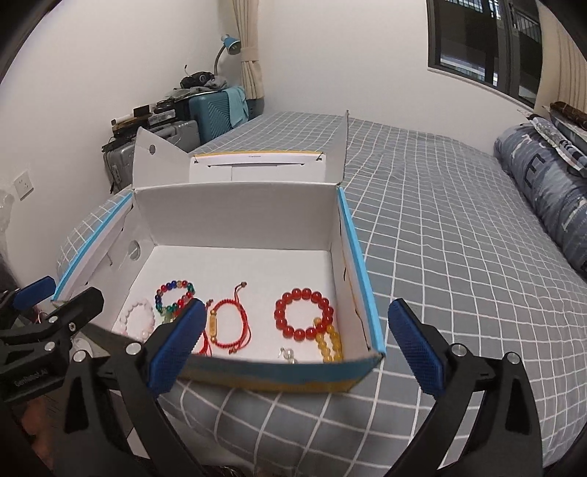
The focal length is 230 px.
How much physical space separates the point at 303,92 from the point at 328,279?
3.969 ft

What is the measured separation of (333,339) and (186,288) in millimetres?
214

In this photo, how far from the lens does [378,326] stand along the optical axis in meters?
0.14

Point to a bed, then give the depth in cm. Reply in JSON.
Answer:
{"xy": [440, 220], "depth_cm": 45.8}

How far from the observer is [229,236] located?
34.9 centimetres

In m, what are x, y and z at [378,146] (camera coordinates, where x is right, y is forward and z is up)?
(0.341, 0.881, 0.400)

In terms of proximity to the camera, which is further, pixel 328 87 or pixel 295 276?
pixel 328 87

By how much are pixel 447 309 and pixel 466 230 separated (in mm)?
274

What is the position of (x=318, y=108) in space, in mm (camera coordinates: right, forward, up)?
(111, 1153, 750)

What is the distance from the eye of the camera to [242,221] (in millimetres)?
332

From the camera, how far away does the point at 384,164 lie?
73.0 cm

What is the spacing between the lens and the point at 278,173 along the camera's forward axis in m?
0.52

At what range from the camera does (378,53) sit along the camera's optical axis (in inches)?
32.42

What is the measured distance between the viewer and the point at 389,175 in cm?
65.5

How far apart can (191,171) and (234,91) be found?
0.84 m

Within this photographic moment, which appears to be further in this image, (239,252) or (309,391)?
(239,252)

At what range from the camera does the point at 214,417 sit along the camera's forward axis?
16.9cm

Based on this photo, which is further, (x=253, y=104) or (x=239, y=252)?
(x=253, y=104)
